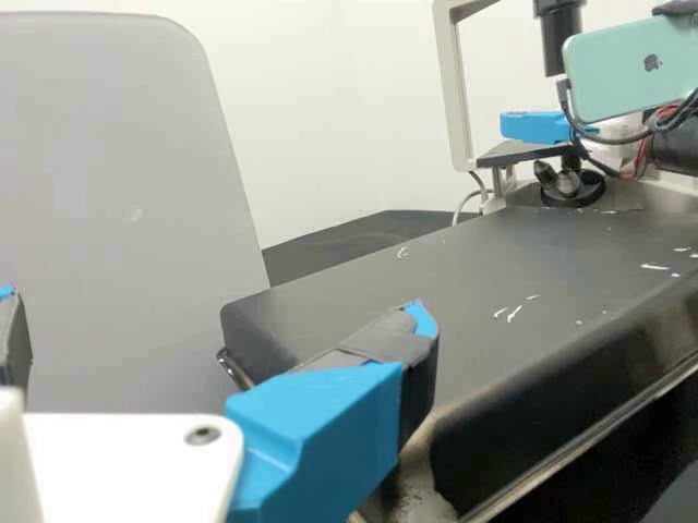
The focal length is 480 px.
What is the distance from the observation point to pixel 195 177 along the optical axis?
1.518 ft

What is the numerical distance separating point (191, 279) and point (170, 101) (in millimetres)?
164

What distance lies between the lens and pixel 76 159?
1.333 ft

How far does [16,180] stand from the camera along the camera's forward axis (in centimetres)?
38.4

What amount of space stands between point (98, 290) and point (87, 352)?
2.09 inches

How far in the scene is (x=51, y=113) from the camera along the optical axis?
394 millimetres

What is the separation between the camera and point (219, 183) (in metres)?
0.476

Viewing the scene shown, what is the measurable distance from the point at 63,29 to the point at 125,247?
0.590 ft

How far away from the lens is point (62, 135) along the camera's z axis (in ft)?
1.311

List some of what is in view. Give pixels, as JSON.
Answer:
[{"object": "black plate", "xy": [513, 295]}]

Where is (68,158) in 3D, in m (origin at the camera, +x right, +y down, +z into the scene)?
(-0.227, -0.085, 0.403)

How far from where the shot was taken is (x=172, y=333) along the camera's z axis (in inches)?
18.02

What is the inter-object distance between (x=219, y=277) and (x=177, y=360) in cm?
8.7

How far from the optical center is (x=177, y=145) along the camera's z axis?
17.77 inches

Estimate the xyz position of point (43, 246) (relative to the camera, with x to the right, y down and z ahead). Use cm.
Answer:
(-24.3, -1.3, 39.6)
